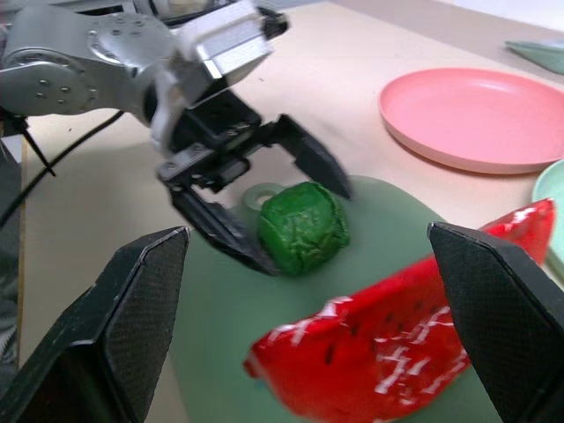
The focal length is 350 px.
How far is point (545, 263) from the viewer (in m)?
0.218

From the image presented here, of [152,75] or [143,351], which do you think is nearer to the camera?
[143,351]

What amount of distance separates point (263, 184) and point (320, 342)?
0.586 feet

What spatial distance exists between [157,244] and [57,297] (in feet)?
0.661

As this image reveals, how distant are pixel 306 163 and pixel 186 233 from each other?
0.150 m

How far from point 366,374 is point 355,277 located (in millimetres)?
85

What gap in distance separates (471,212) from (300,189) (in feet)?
0.449

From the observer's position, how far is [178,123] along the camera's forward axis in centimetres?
19.9

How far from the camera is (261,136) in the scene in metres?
0.232

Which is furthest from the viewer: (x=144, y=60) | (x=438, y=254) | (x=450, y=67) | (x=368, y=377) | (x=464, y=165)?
(x=450, y=67)

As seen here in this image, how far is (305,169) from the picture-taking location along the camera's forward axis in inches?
9.53

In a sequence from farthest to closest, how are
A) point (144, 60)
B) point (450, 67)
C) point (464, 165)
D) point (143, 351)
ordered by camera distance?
point (450, 67)
point (464, 165)
point (144, 60)
point (143, 351)

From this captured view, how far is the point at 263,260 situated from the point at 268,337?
3.56 inches

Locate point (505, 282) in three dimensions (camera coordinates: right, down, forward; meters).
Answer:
(0.045, 0.014, 0.068)

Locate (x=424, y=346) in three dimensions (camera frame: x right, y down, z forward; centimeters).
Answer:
(6.7, 6.2, 15.7)

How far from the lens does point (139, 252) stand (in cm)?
7.5

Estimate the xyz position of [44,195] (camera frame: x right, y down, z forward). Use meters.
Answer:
(-0.210, -0.014, 0.310)

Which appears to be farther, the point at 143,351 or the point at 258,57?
the point at 258,57

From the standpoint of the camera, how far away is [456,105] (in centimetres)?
37.2

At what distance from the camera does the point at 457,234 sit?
3.38 inches

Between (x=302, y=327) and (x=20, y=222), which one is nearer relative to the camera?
(x=302, y=327)

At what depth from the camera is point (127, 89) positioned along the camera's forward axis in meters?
0.219

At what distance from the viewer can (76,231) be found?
27.5cm
